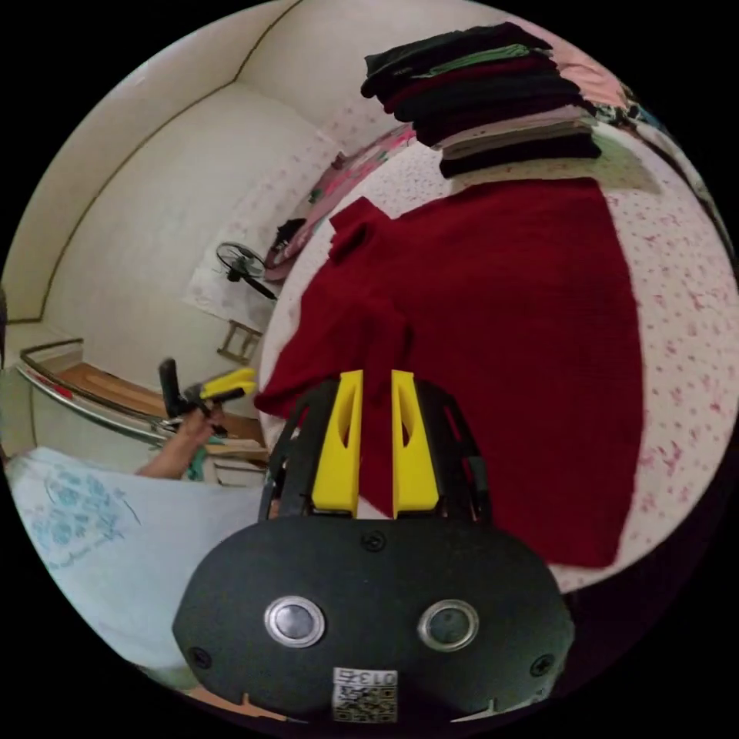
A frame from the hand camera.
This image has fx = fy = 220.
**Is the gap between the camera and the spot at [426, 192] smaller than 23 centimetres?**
nope

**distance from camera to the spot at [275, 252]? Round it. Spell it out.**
one hundred eighty centimetres

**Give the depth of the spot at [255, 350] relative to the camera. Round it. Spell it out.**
one hundred ninety-one centimetres

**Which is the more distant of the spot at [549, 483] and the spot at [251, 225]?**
the spot at [251, 225]

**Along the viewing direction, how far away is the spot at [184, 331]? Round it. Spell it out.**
one hundred forty-nine centimetres

